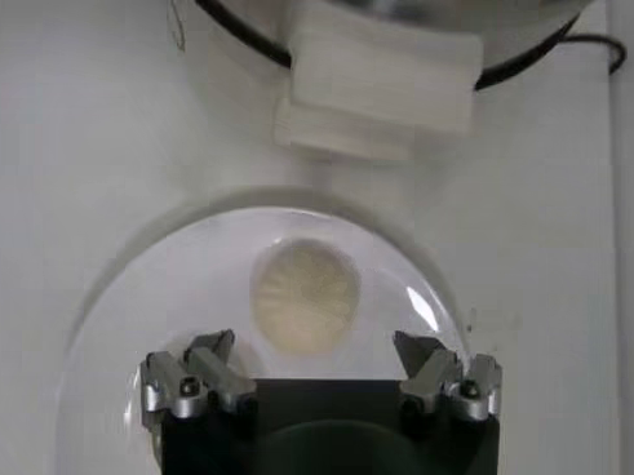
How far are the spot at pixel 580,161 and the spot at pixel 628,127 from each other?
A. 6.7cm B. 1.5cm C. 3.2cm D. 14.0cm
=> A
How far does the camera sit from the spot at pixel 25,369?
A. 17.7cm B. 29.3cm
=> B
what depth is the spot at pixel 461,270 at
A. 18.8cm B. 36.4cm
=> B
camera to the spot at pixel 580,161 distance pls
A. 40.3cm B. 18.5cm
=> A
